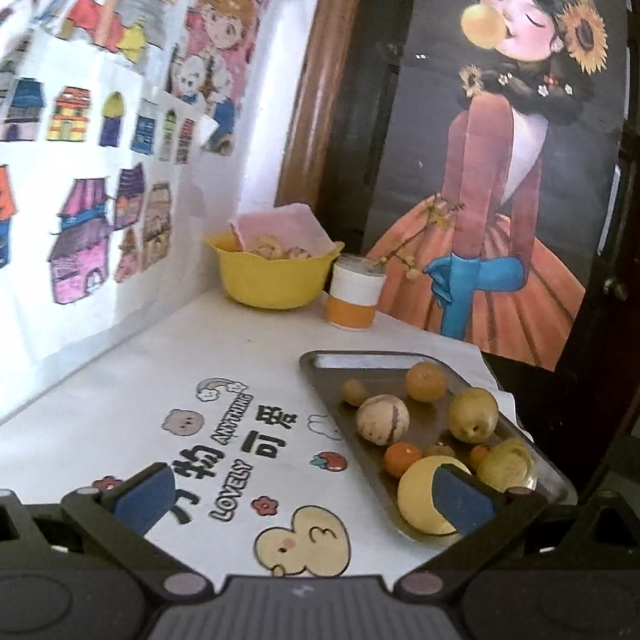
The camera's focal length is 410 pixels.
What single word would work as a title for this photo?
Fruit
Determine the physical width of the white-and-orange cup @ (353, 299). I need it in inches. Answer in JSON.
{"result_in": 3.1}
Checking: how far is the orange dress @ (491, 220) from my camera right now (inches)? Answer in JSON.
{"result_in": 32.4}
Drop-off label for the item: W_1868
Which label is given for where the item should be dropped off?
The item should go to the spot labelled W_1868.
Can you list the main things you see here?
There is a metal tray of round fruit-like items, a yellow basket, a cup, a printed white tabletop, colourful drawings, a large painting of a woman and a dark gripper.
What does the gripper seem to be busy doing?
Probably picking up or sorting round items
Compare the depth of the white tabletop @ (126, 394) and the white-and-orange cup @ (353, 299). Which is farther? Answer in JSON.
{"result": "white-and-orange cup"}
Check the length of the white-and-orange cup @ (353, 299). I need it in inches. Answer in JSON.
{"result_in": 4.4}
